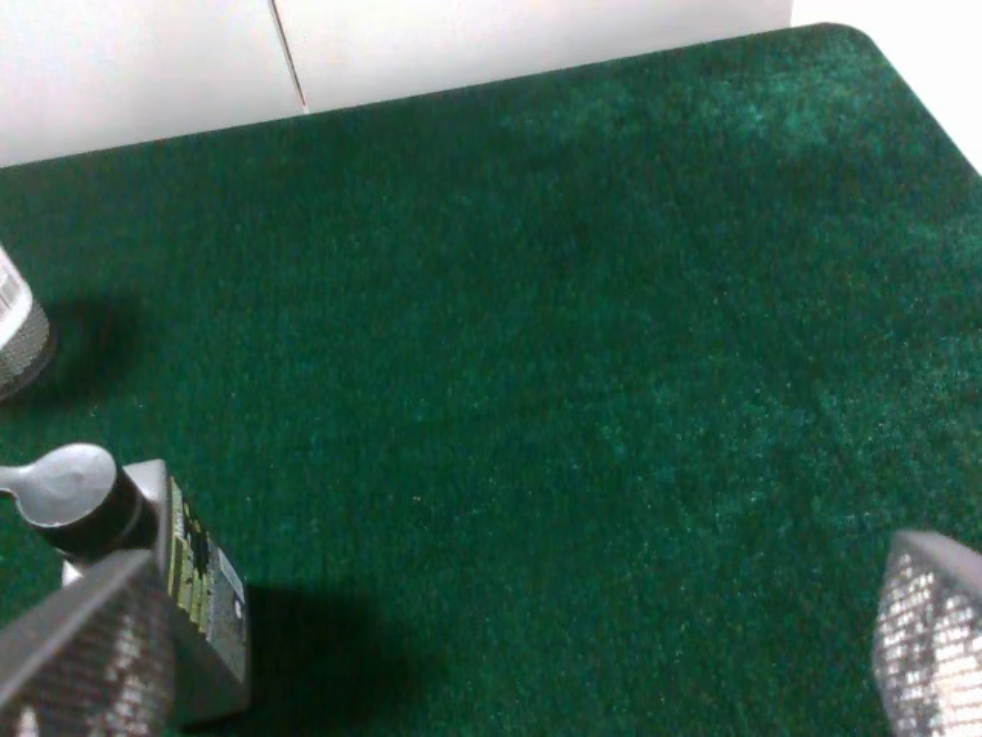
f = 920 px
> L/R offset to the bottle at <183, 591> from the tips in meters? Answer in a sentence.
The lateral move that lines the hand up with the bottle at <183, 591> is 0.111 meters to the left.
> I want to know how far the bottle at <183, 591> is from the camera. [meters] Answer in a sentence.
Along the camera's viewing axis, the bottle at <183, 591> is 0.328 meters out.
